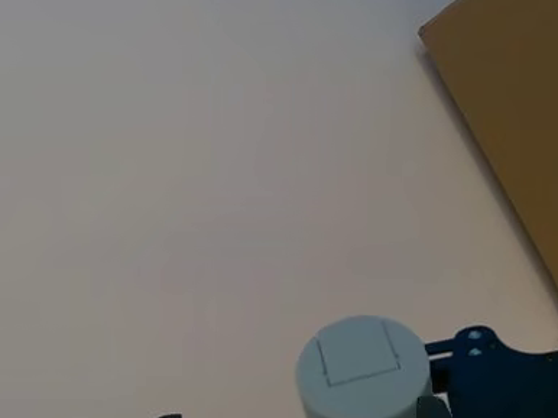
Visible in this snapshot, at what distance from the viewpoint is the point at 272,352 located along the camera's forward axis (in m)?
0.56

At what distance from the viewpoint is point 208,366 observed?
1.720 ft

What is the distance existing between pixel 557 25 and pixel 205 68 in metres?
0.44

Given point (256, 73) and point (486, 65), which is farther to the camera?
point (486, 65)

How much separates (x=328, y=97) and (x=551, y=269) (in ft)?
1.42

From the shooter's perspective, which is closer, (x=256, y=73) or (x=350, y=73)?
(x=256, y=73)

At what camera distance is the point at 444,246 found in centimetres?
74.9

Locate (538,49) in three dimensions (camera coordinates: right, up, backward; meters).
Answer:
(0.334, 0.205, -0.742)

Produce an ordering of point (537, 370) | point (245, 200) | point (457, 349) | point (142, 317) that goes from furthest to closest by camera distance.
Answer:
point (245, 200), point (142, 317), point (457, 349), point (537, 370)

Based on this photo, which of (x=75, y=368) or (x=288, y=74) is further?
(x=288, y=74)

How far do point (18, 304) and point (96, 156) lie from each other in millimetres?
149

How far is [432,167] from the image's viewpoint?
783 mm

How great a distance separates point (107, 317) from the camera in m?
0.49

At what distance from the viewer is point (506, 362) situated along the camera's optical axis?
0.24m

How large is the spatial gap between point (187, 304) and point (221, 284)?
0.04 meters

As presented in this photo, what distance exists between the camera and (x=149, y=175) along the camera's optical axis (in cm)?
54.7

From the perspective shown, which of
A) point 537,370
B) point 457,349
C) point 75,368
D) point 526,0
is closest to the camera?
point 537,370

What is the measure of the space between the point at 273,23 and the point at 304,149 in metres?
0.16

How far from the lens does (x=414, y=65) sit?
32.42 inches

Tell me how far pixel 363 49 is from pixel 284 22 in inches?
4.99

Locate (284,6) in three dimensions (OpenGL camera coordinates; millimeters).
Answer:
(6, 247, -709)

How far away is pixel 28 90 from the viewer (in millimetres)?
506

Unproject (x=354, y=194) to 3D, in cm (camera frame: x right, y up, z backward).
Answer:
(9.1, 1.7, -68.8)
